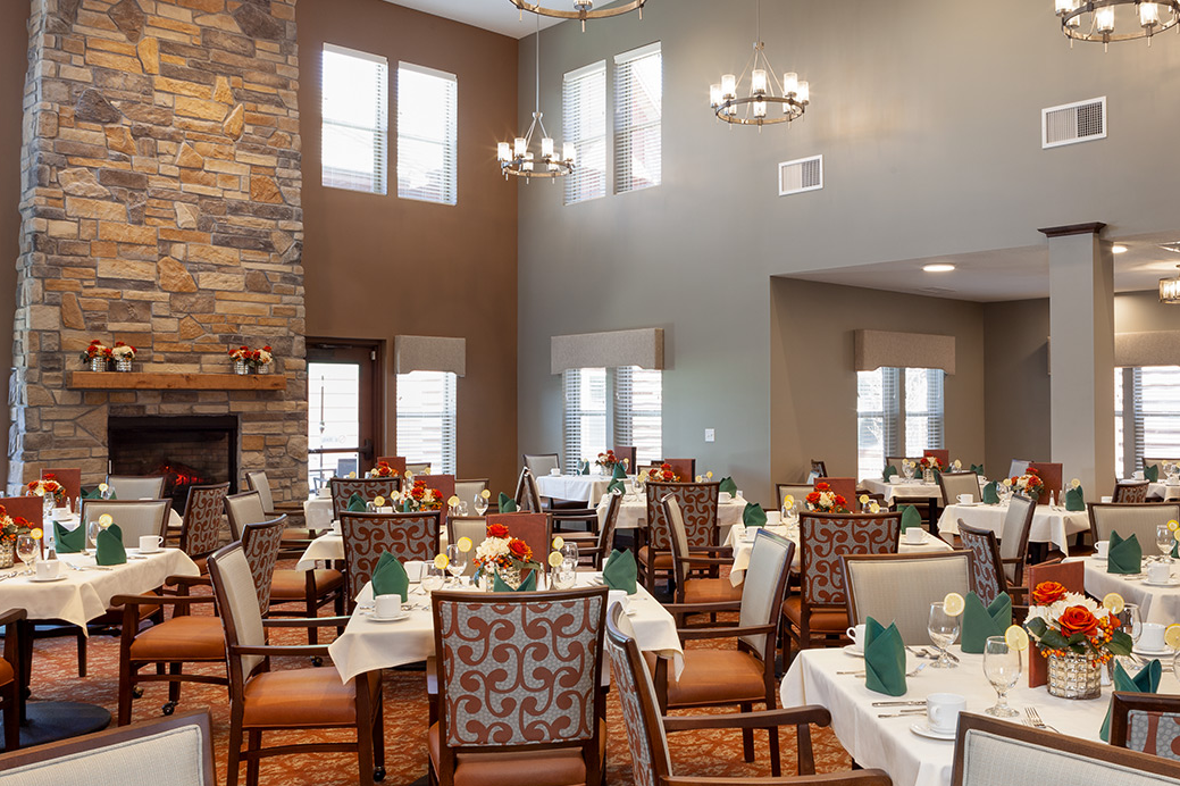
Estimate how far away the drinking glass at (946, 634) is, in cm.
293.8
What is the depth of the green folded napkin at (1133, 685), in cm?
255.9
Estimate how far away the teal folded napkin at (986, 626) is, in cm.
327.0
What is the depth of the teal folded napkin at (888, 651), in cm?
284.8
